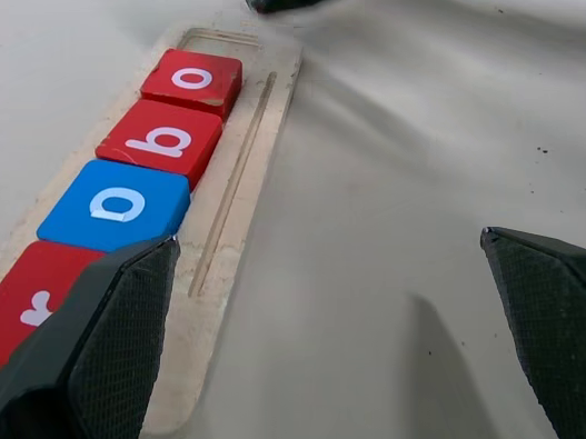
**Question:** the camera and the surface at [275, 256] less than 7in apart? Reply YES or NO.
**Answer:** YES.

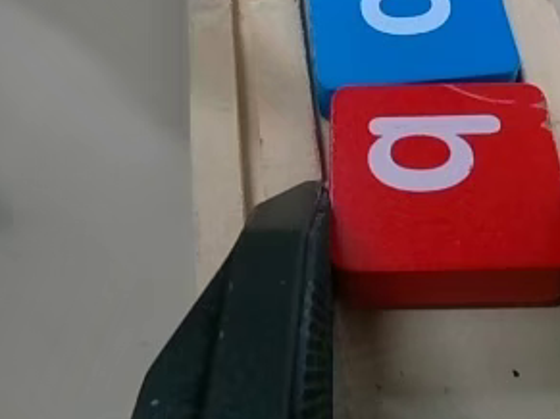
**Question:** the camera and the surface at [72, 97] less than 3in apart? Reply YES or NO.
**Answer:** NO.

